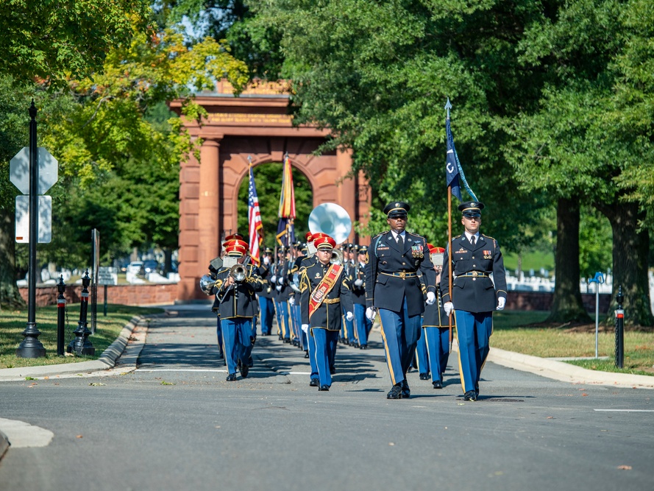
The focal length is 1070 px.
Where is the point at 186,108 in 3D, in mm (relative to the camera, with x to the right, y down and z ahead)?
(-4474, -4357, 34099)

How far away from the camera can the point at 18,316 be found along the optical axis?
2769cm

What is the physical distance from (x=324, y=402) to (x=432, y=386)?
2999 mm

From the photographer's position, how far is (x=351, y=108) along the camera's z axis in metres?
28.1

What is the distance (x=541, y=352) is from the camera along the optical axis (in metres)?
19.9

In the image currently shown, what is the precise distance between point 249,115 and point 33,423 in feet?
130

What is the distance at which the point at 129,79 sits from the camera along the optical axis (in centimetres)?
3154

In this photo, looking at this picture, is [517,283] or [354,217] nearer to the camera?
[354,217]

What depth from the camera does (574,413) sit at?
1102 cm

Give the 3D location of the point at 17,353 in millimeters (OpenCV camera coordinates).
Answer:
(-4786, 1671, 16535)

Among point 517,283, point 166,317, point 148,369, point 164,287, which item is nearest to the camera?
point 148,369

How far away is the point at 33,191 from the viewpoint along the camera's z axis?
16614 millimetres

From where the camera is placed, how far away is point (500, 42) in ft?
86.3

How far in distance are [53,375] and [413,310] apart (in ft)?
18.0

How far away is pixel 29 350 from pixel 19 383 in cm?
269

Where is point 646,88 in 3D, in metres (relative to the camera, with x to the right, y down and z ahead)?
(5.77, -2.83, 19.39)

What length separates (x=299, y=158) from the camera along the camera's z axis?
4949 centimetres

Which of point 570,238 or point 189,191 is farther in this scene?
point 189,191

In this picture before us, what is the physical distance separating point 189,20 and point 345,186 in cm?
1048

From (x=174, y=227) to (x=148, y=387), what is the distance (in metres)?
67.0

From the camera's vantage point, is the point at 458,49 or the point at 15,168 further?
the point at 458,49

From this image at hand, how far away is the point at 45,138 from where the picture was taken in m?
30.3

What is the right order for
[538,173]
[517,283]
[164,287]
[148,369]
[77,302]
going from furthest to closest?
1. [517,283]
2. [164,287]
3. [77,302]
4. [538,173]
5. [148,369]
